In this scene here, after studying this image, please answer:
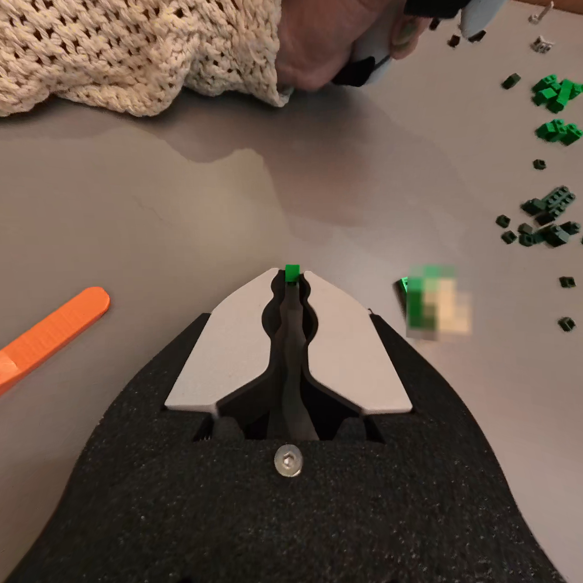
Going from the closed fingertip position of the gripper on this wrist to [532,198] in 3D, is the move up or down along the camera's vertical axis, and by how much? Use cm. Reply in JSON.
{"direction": "up", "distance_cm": 6.8}

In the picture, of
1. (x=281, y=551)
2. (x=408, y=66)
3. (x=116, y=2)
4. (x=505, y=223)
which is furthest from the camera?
(x=408, y=66)

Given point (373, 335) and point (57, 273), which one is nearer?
point (373, 335)

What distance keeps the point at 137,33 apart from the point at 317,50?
0.338 feet

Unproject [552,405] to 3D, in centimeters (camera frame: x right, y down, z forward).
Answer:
(16.5, 7.2, 15.5)

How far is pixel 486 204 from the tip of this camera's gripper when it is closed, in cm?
17.2

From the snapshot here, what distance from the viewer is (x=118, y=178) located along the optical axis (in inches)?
6.10

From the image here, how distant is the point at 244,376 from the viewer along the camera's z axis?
0.231 feet

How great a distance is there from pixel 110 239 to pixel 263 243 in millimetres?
89

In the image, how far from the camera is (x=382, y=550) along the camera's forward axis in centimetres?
3.9

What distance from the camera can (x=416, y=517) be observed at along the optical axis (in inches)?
1.67

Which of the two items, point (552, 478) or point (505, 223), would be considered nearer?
point (552, 478)

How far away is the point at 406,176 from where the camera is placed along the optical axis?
0.623 feet

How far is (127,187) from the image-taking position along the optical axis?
0.154 m

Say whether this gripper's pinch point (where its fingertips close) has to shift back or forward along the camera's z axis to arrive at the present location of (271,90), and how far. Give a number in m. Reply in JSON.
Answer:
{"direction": "forward", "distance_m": 0.018}

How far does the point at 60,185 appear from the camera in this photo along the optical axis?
0.148m

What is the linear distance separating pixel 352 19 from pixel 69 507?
0.208 metres

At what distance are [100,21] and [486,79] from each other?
0.316 meters

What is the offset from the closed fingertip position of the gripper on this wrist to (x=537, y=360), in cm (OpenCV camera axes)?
(16.3, 5.5, 1.9)

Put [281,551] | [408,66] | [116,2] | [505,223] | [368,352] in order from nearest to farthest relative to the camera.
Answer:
[281,551] < [368,352] < [116,2] < [505,223] < [408,66]

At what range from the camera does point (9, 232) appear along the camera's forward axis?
0.448 feet

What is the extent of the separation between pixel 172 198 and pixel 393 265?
15.2 centimetres

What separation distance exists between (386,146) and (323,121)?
0.178 ft

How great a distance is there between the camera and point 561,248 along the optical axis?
0.192 m

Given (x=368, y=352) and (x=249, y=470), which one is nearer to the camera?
(x=249, y=470)

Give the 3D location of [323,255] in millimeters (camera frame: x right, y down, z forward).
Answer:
(21, -24, 161)

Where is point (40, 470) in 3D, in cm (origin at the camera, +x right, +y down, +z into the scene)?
(-11.3, 8.1, 11.0)
